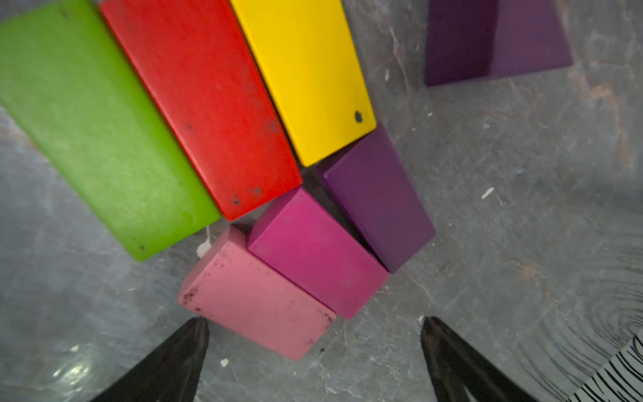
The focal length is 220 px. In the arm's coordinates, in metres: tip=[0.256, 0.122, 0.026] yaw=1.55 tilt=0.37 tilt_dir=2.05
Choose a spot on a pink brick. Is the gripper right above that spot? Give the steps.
Pink brick: pixel (257, 306)
Going straight down, the gripper lands at: (313, 320)
Gap right in the image: about -0.023 m
Gap up in the image: about 0.013 m
Image right, in the arm's axes = (cos(yaw), sin(yaw)) = (cos(1.55), sin(1.55)) = (0.021, 1.000)
Image up, in the arm's axes = (-sin(yaw), cos(yaw)) = (-1.000, 0.021)
Move = gap right * image right + gap up * image up = -0.023 * (0.021, 1.000) + 0.013 * (-1.000, 0.021) = (-0.013, -0.023) m
New position = tip + move = (0.256, 0.122) + (-0.013, -0.023) = (0.243, 0.099) m
Distance to move = sqrt((-0.013)^2 + (-0.023)^2) = 0.026 m
Lined up (within 0.02 m)? 0.026 >= 0.02, so no
